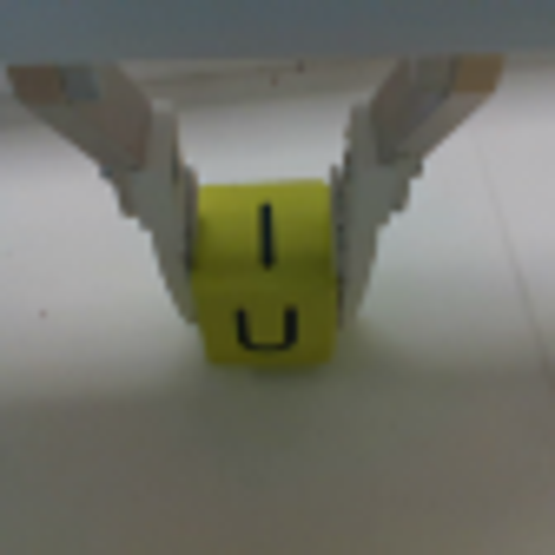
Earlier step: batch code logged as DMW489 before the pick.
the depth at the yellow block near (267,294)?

Approx. 175 millimeters.

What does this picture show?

A yellow block with black markings sits between the two pale fingers of a gripper, over a whitish surface.

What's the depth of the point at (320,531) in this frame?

Approx. 165 millimeters.

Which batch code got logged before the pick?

DMW489

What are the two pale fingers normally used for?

They're for gripping and holding objects.

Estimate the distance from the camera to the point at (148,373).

Approx. 193 millimeters.

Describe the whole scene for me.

Two light-coloured gripper fingers reach down from the top of the frame on either side of a yellow block with black markings. The surface around it is whitish and mostly bare, with a thin line on the right. The image is a bit blurry, and a grey-blue band runs across the top.

